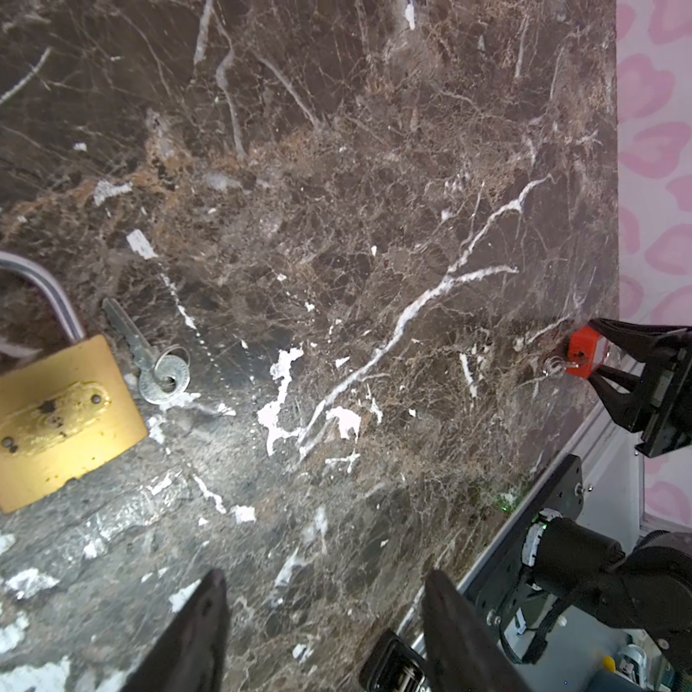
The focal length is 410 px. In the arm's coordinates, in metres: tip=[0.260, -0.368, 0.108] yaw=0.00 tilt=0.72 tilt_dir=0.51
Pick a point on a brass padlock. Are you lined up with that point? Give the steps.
Brass padlock: at (35, 413)
Where the gripper would land if it went straight down: (174, 463)
Gap right in the image ≈ -0.047 m
Gap up in the image ≈ 0.032 m
Image right, in the arm's axes = (cos(yaw), sin(yaw)) = (cos(0.00), sin(0.00)) = (1.000, 0.000)
Image up, in the arm's axes = (-sin(yaw), cos(yaw)) = (0.000, 1.000)
Move = gap right · image right + gap up · image up = -0.047 · (1.000, 0.000) + 0.032 · (0.000, 1.000) = (-0.047, 0.032) m
Target = tip + move = (0.260, -0.368) + (-0.047, 0.032) = (0.213, -0.336) m
Length of the move = √((-0.047)² + 0.032²) = 0.057 m
Lined up (within 0.02 m)? 0.057 ≥ 0.02, so no
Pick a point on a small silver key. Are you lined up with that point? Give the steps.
Small silver key: at (144, 357)
Where the gripper would land if it went straight down: (174, 463)
Gap right in the image ≈ -0.011 m
Gap up in the image ≈ 0.044 m
Image right, in the arm's axes = (cos(yaw), sin(yaw)) = (cos(0.00), sin(0.00)) = (1.000, 0.000)
Image up, in the arm's axes = (-sin(yaw), cos(yaw)) = (0.000, 1.000)
Move = gap right · image right + gap up · image up = -0.011 · (1.000, 0.000) + 0.044 · (0.000, 1.000) = (-0.011, 0.044) m
Target = tip + move = (0.260, -0.368) + (-0.011, 0.044) = (0.249, -0.324) m
Length of the move = √((-0.011)² + 0.044²) = 0.045 m
Lined up (within 0.02 m)? 0.045 ≥ 0.02, so no
